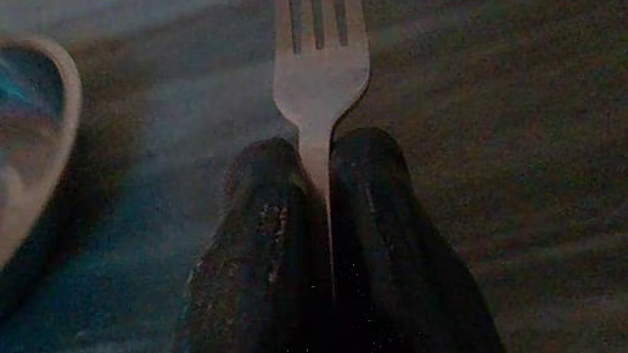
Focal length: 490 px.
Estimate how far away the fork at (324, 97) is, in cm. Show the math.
Physical span ≈ 2.1 cm
Edges: (274, 98), (359, 97)
Span in pixels = √((359 - 274)² + (98 - 97)²) = 85 px
Depth = focal length × physical span / span in pixels = 490 × 2.1 / 85 = 12.1 cm
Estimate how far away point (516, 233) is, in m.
0.11
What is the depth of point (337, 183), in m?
0.08
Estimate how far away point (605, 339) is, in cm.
9.1
